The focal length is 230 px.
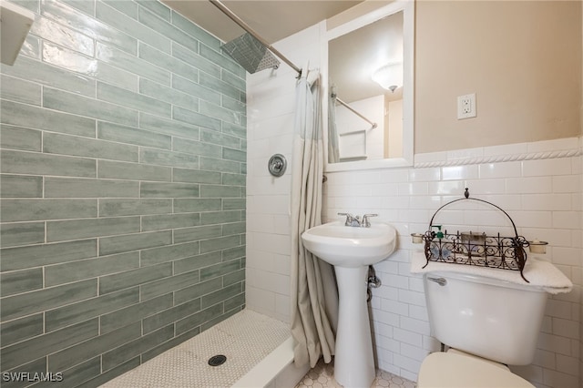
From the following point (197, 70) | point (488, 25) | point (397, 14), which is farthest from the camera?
point (197, 70)

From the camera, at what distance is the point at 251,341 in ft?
4.92

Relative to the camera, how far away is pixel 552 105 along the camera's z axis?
97 cm

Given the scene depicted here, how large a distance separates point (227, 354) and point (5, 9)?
1.64m

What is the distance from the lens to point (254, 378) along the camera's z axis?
42.6 inches

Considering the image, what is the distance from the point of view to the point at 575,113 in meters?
0.93

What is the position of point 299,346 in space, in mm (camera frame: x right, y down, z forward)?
(41, 810, 1228)

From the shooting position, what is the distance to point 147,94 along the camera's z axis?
4.36 ft

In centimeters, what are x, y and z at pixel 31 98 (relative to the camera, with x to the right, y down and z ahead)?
(-109, -40, 97)

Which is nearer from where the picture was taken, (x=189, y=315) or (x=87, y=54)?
(x=87, y=54)

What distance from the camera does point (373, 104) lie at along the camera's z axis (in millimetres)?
1434

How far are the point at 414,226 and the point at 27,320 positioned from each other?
1.80 metres

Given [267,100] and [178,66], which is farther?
[267,100]

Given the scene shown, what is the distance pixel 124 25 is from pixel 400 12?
4.99 feet

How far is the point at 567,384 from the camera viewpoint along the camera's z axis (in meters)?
0.94

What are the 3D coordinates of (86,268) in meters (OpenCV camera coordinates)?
(-0.98, 0.35, 1.11)

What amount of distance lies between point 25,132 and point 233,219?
118 centimetres

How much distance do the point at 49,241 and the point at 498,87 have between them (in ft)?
6.96

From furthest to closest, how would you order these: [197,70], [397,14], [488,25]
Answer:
[197,70] → [397,14] → [488,25]

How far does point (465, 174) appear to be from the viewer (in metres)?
1.12

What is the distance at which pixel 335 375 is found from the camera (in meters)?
1.22

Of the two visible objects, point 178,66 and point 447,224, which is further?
point 178,66

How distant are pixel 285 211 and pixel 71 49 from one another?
4.66 feet
